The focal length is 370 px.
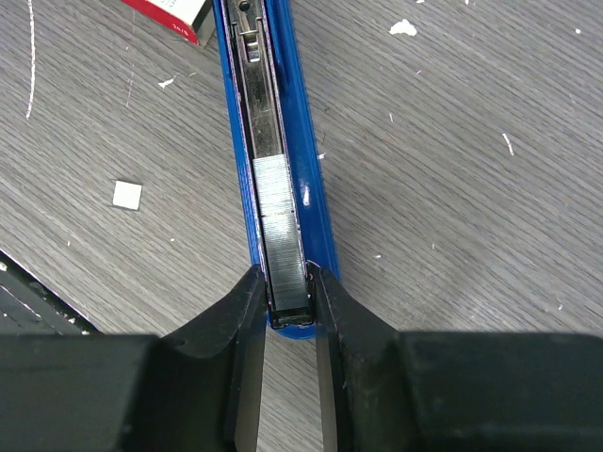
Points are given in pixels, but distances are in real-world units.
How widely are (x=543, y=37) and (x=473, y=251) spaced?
9.1 cm

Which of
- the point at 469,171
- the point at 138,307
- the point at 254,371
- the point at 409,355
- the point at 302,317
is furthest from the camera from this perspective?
the point at 138,307

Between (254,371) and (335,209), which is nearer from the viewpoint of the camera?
(254,371)

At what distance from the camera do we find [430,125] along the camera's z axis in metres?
0.15

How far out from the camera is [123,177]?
0.17 m

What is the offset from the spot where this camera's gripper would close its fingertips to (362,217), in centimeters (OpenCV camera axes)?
(3.0, -2.3, 1.0)

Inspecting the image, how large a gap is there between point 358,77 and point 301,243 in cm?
7.8

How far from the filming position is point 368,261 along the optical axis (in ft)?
0.52

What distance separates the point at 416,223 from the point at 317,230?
0.04m

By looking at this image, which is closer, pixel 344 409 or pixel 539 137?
pixel 344 409

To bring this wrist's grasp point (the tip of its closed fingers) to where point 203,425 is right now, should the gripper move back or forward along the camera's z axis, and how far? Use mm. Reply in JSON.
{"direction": "back", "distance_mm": 89}

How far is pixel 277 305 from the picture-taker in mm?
133

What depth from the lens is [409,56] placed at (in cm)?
15.4

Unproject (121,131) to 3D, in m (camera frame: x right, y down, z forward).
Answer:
(-0.082, -0.046, 0.172)

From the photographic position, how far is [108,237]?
0.571ft

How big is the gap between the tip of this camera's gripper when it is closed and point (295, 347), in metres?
0.04

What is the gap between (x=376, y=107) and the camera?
157mm

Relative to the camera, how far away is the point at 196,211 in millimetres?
168

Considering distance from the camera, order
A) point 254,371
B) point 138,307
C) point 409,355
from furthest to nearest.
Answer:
point 138,307
point 254,371
point 409,355

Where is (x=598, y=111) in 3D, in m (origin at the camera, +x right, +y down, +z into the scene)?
(0.120, -0.047, 0.146)

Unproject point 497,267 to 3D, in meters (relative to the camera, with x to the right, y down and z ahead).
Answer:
(0.083, 0.016, 0.153)

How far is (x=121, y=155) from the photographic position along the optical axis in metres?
0.17

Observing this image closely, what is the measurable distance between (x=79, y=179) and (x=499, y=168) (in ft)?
0.62

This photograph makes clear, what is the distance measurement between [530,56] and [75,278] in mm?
224

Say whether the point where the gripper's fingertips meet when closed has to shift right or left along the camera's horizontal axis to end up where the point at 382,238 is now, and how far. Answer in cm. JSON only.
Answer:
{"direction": "right", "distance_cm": 3.9}

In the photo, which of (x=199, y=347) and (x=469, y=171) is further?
(x=469, y=171)

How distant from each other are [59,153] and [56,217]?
0.100ft
